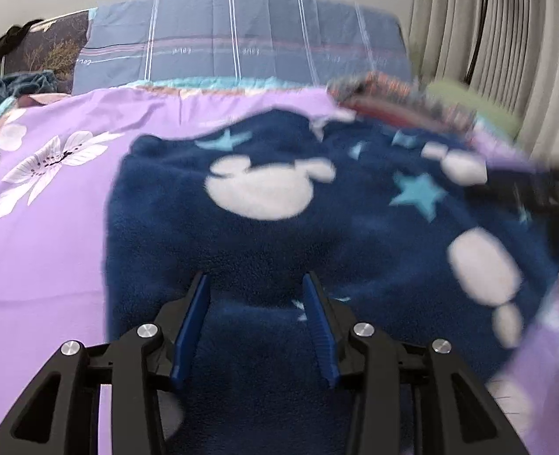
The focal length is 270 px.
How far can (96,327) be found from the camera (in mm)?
126

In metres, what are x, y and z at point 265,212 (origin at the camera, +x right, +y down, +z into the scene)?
(-0.007, -0.008, 0.145)

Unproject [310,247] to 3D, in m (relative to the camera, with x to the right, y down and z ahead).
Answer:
(0.016, 0.010, 0.137)

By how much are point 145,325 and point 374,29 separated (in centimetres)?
144.5

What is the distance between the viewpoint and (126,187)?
14.5 centimetres

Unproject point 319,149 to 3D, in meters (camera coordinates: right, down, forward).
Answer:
(0.036, -0.067, 0.227)

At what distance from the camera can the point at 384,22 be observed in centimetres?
100.8

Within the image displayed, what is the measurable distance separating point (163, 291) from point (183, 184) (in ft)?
0.232

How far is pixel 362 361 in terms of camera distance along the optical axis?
0.070 m

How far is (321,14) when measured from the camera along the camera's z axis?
921mm

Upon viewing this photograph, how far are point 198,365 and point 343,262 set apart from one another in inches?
3.34

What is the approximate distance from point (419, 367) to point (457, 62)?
5.452ft

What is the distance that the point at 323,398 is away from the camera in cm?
8.7

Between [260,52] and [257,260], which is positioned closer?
[257,260]

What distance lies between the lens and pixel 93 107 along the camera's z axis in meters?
0.454

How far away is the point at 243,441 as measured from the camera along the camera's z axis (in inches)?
2.97

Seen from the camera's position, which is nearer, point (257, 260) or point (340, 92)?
point (257, 260)

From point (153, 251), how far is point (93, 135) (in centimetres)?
45.8

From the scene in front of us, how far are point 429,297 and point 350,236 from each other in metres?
0.056

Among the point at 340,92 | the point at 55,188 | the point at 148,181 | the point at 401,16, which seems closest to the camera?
the point at 148,181

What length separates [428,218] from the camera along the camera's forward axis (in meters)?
0.171

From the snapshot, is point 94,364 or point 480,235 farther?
point 480,235

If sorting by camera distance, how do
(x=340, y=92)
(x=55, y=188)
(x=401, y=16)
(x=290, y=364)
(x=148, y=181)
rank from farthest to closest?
(x=401, y=16) > (x=340, y=92) > (x=55, y=188) > (x=148, y=181) > (x=290, y=364)
